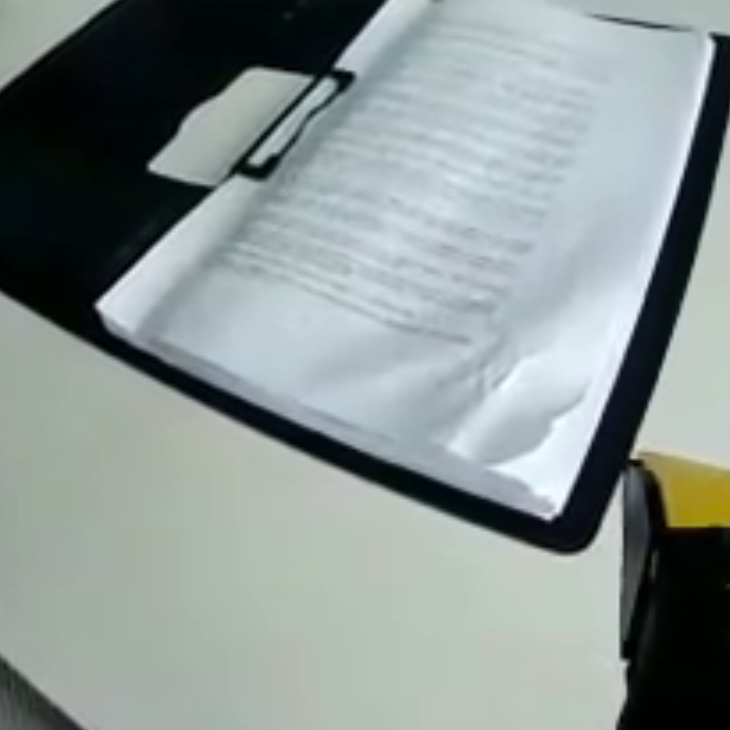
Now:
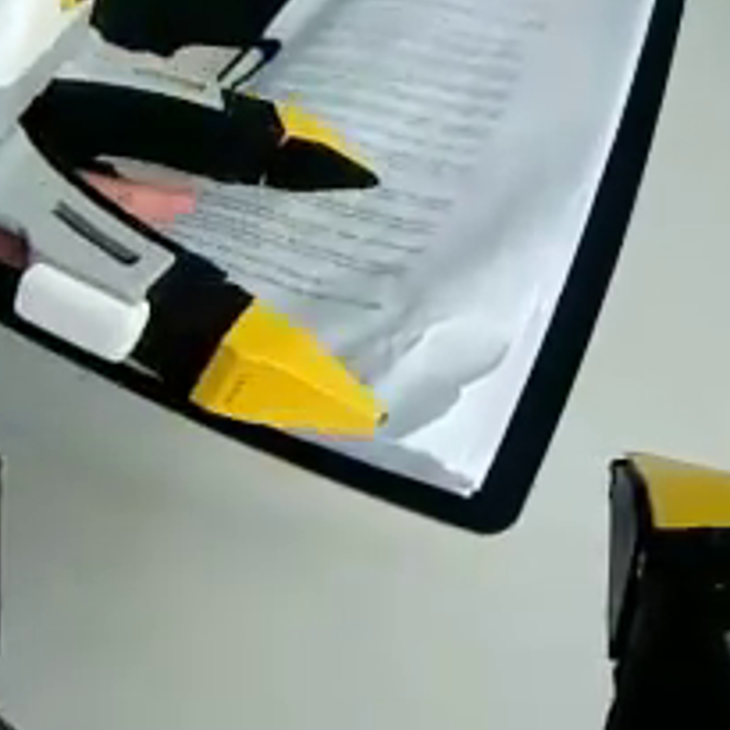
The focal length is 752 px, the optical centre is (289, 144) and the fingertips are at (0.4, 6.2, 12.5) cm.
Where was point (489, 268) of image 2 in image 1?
[569, 310]
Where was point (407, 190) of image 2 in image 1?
[489, 231]
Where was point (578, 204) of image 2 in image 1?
[647, 251]
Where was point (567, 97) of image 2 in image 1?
[634, 149]
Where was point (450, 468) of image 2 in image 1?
[536, 493]
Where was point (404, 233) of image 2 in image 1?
[488, 272]
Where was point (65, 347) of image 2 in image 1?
[140, 358]
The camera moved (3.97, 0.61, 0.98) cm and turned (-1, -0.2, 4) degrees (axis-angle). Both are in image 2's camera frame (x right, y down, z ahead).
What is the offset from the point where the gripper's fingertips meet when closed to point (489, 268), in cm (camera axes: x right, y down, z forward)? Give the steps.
Same point in image 1: (569, 310)
Lens distortion: too large to triangulate
Depth: about 25.6 cm
Right of the camera: about 7.0 cm
Down from the camera: about 4.4 cm
Offset = (right, down, depth) - fingertips = (7.0, 4.4, 25.6) - (0.4, 6.2, 12.5) = (6.6, -1.8, 13.1) cm
Is that point where the fingertips would close? no
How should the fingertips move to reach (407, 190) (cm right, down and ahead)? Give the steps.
Same point in image 1: (489, 231)
Lens distortion: small
Corrected for the turn = (489, 231) rotated by (1, 0.2, -4) degrees = (497, 204)
Disparity in x = 497 - 407 = 90 px
Pixels from centre = 497 - 289 = 208 px
Depth = (focal length * move right - pixels from centre * move ahead) / disparity = (752 * 3.97 - 208 * 0.98) / 90 = (2985.44 - 203.84) / 90 = 2781.6 / 90 = 30.9 cm
Right of the camera = (x - centre x) * depth / focal length = (407 - 289) * 30.9 / 752 = 4.8 cm
Down from the camera = (y - centre y) * depth / focal length = (190 - 144) * 30.9 / 752 = 1.9 cm
Offset = (right, down, depth) - fingertips = (4.8, 1.9, 30.9) - (0.4, 6.2, 12.5) = (4.4, -4.3, 18.4) cm
Is that point where the fingertips would close? no
